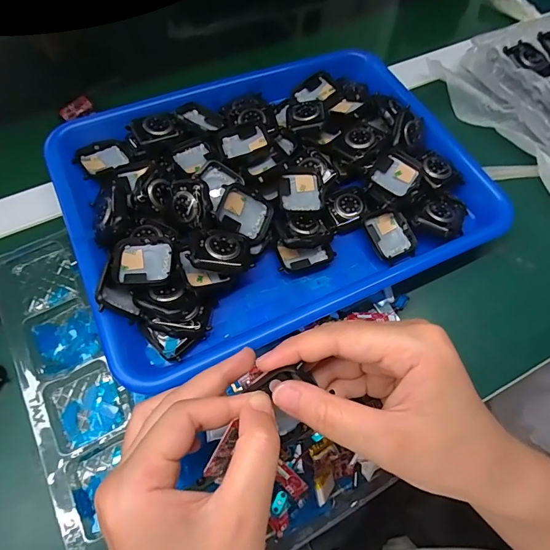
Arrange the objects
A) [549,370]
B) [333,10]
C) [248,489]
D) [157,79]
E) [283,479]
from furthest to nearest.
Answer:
[333,10], [157,79], [549,370], [283,479], [248,489]

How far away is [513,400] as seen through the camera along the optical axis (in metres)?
0.604

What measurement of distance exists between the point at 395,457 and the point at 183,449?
92mm

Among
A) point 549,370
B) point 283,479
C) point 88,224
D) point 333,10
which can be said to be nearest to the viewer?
point 283,479

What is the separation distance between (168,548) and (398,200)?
270 millimetres

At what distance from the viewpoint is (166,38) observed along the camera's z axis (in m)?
1.021

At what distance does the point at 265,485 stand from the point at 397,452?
2.28 inches

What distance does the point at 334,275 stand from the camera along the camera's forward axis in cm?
30.3

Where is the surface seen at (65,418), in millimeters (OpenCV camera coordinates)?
(-144, 99, 264)

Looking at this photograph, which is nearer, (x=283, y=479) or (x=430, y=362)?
(x=430, y=362)

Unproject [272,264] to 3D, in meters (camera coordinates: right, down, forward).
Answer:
(-0.002, -0.008, 0.301)

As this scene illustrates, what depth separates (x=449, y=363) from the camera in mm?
171

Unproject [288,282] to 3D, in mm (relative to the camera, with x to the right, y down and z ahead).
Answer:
(10, 5, 298)

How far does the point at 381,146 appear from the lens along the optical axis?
0.320 m

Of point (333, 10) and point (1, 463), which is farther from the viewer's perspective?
point (333, 10)

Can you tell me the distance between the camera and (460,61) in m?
0.429

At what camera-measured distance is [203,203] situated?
0.287 m

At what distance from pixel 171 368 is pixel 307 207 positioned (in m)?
0.159

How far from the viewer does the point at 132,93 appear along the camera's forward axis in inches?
41.79

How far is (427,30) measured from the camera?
36.04 inches

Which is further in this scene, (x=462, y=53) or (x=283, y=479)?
(x=462, y=53)

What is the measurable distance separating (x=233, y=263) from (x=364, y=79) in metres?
0.258

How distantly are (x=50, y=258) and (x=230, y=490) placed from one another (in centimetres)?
24.9
